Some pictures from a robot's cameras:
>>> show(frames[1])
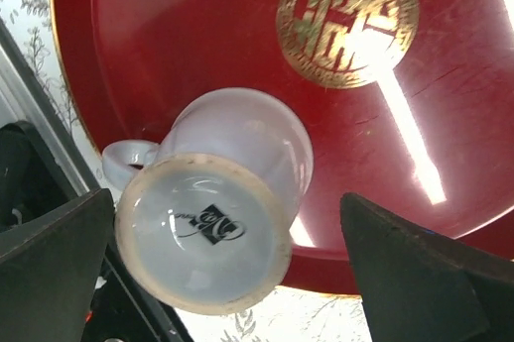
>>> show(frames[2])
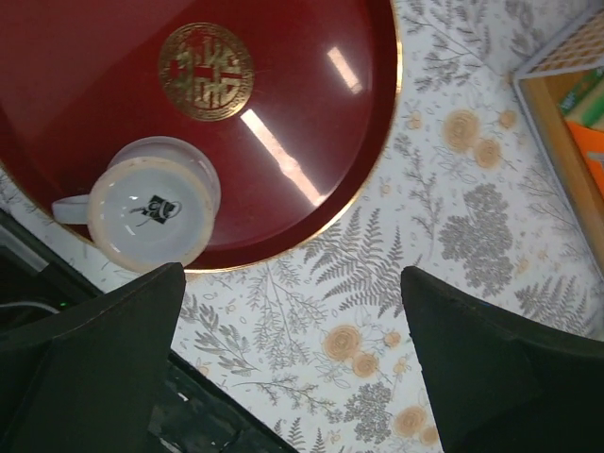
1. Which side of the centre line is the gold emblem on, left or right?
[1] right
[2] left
2
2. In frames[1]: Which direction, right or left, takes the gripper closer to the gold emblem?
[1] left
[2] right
2
